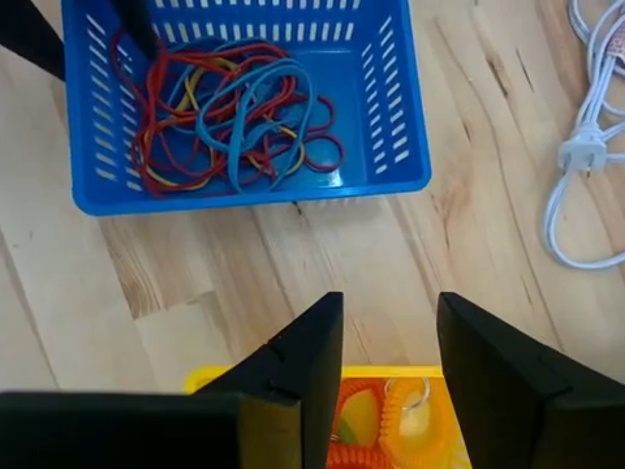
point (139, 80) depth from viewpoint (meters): 0.230
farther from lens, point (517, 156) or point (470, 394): point (517, 156)
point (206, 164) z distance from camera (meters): 0.239
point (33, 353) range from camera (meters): 0.225
